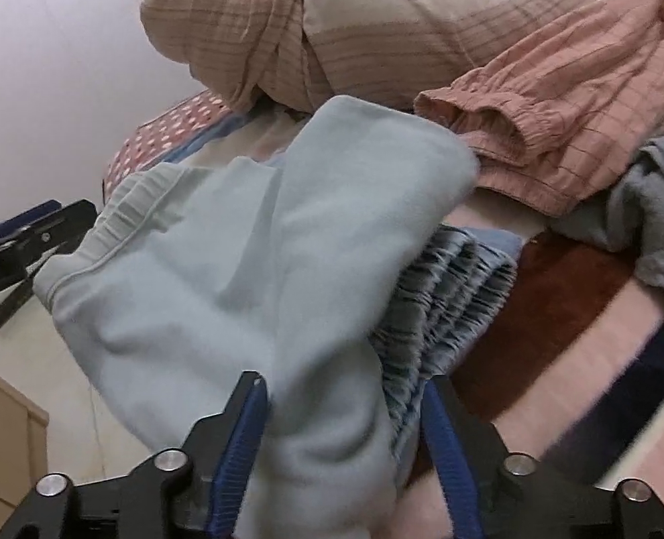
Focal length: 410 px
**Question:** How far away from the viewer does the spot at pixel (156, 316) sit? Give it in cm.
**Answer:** Depth: 22 cm.

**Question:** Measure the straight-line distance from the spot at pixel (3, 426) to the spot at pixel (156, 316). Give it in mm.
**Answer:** Looks like 1066 mm.

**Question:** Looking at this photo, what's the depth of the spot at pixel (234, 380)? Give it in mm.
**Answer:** Somewhere near 173 mm.

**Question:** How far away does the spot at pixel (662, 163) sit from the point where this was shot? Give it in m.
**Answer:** About 0.17 m.

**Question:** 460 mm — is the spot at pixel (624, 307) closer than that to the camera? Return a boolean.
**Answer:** True

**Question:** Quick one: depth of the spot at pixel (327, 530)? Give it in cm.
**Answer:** Somewhere near 11 cm.

